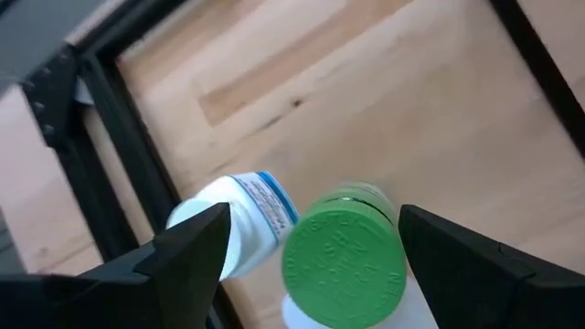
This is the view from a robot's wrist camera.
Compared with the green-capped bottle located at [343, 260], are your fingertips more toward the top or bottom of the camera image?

The fingertips are nearer the top of the camera image than the green-capped bottle located at [343, 260].

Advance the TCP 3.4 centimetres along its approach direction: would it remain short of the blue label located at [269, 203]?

Yes.

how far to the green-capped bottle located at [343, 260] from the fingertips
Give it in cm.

Close to 1.7 centimetres.

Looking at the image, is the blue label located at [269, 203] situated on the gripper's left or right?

I'd say left.

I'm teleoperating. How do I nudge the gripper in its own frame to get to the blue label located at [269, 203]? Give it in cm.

Move the gripper 2.5 centimetres left, 2.2 centimetres down and 5.6 centimetres forward.

